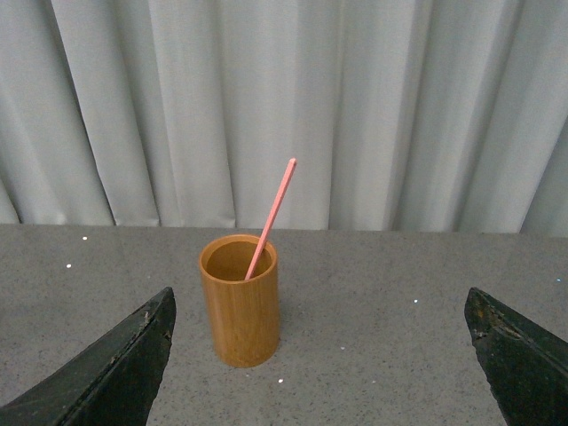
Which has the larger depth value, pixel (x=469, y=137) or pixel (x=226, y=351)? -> Pixel (x=469, y=137)
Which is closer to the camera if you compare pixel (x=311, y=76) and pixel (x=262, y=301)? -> Pixel (x=262, y=301)
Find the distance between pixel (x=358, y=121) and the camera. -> 574 millimeters
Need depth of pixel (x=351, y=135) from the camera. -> 591 millimeters
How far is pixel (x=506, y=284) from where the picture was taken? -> 520 millimeters
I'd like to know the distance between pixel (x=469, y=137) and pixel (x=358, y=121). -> 179 millimeters
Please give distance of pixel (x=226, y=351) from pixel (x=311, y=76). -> 386 millimeters
